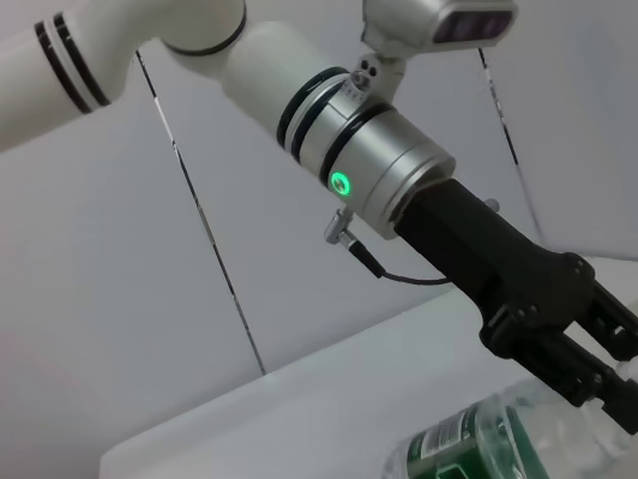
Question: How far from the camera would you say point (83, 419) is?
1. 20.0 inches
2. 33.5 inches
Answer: 2.

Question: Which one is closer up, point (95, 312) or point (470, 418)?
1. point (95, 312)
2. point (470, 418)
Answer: 2.

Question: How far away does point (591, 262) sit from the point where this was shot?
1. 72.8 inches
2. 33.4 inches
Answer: 2.

